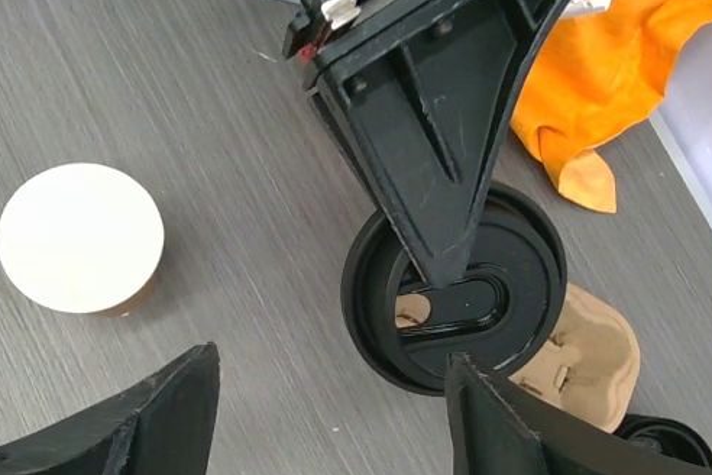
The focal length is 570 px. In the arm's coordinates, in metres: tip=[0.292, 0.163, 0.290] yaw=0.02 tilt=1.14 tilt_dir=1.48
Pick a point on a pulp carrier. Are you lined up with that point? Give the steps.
Pulp carrier: pixel (595, 359)
Where the gripper would land if lowered vertically: (245, 413)
Gap right in the picture ≈ 0.261 m
Gap up in the picture ≈ 0.042 m
Picture right, in the arm's axes = (cos(yaw), sin(yaw)) = (cos(0.02), sin(0.02)) = (1.000, 0.020)
Picture up, in the arm's axes = (-sin(yaw), cos(yaw)) = (-0.020, 1.000)
Move = gap right * picture right + gap up * picture up = 0.261 * (1.000, 0.020) + 0.042 * (-0.020, 1.000) = (0.260, 0.047) m
New position = tip + move = (0.292, 0.163) + (0.260, 0.047) = (0.552, 0.210) m
Length of the move = sqrt(0.260^2 + 0.047^2) = 0.264 m
Lined up (within 0.02 m)? 0.264 >= 0.02, so no
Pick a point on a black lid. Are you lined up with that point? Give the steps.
Black lid: pixel (527, 280)
Where the gripper would land if lowered vertically: (245, 413)
Gap right in the picture ≈ 0.082 m
Gap up in the picture ≈ 0.037 m
Picture right, in the arm's axes = (cos(yaw), sin(yaw)) = (cos(0.02), sin(0.02)) = (1.000, 0.020)
Picture up, in the arm's axes = (-sin(yaw), cos(yaw)) = (-0.020, 1.000)
Move = gap right * picture right + gap up * picture up = 0.082 * (1.000, 0.020) + 0.037 * (-0.020, 1.000) = (0.081, 0.039) m
New position = tip + move = (0.292, 0.163) + (0.081, 0.039) = (0.373, 0.202) m
Length of the move = sqrt(0.081^2 + 0.039^2) = 0.090 m
Lined up (within 0.02 m)? 0.090 >= 0.02, so no
